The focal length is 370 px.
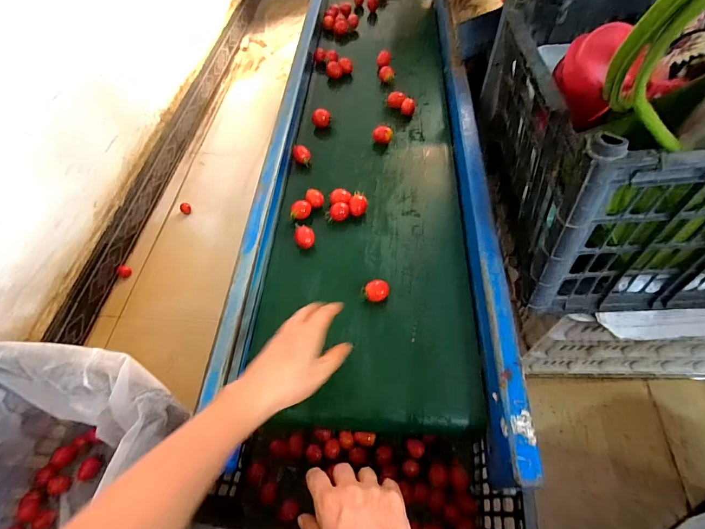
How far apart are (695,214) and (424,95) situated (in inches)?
21.12

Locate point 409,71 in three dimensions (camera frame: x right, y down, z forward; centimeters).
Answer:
(12.6, -42.7, 82.0)

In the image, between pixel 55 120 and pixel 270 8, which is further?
pixel 270 8

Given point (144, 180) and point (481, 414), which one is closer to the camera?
point (481, 414)

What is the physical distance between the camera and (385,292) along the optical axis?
511 millimetres

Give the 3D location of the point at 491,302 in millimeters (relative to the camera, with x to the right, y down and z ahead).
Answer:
(173, 47, 453)

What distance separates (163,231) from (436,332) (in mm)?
840

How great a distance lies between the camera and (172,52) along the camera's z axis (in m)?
1.144

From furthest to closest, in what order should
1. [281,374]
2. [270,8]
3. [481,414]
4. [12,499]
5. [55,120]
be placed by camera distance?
[270,8], [55,120], [12,499], [481,414], [281,374]

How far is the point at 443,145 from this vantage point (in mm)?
687

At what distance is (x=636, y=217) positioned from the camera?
385 millimetres

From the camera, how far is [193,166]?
44.98 inches

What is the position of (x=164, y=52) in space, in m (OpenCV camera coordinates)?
(-0.565, -0.633, 1.111)

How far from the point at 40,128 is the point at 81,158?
0.099 m

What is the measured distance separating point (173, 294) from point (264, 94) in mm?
787

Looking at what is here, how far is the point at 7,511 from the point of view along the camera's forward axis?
0.589 meters

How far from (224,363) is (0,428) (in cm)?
45.9

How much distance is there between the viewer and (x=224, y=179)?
43.27 inches

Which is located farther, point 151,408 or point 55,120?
point 55,120

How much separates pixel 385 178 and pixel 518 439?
0.452 meters

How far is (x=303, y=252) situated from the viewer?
58.8 centimetres

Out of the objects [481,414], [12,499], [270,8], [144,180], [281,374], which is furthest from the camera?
[270,8]

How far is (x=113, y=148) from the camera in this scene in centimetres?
91.9
